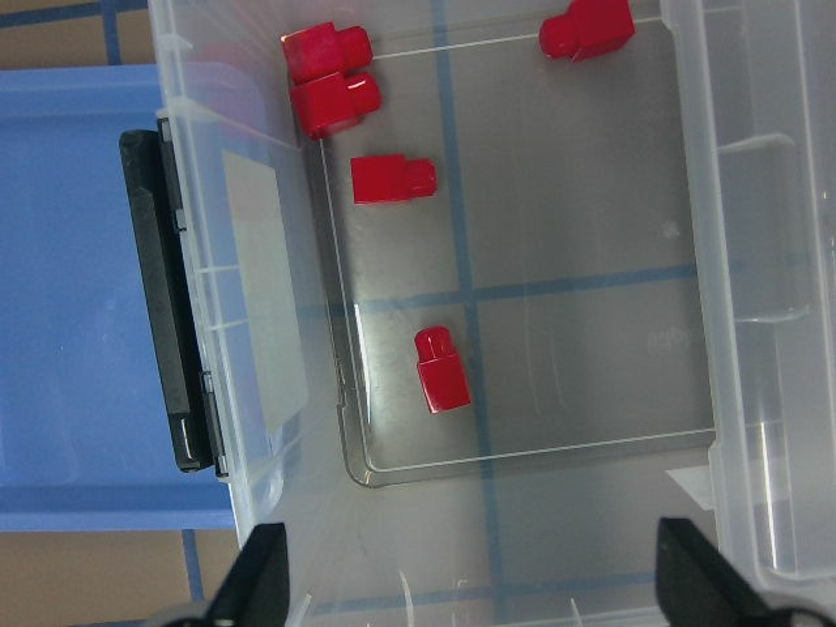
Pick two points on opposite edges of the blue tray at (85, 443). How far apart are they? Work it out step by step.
Actual size ≈ 33.6 cm
Opposite edges: (110, 67), (116, 528)
Size in the image = √((116 − 110)² + (528 − 67)²) = 461 px
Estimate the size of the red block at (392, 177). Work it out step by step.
Actual size ≈ 5.7 cm
Opposite edges: (353, 180), (435, 175)
Size in the image = √((435 − 353)² + (180 − 175)²) = 82 px
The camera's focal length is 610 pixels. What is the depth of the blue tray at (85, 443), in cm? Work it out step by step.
Depth = focal length × actual size ÷ size in the image = 610 × 33.6 ÷ 461 = 44.5 cm
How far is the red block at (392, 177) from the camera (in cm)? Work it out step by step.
Depth = focal length × actual size ÷ size in the image = 610 × 5.7 ÷ 82 = 42.4 cm
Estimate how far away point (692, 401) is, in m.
0.46
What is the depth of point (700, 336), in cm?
44.9
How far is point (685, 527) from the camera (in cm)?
13.6
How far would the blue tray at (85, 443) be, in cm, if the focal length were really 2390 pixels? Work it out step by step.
Depth = focal length × actual size ÷ size in the image = 2390 × 33.6 ÷ 461 = 174.2 cm
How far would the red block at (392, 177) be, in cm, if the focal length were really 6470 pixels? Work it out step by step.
Depth = focal length × actual size ÷ size in the image = 6470 × 5.7 ÷ 82 = 449.7 cm
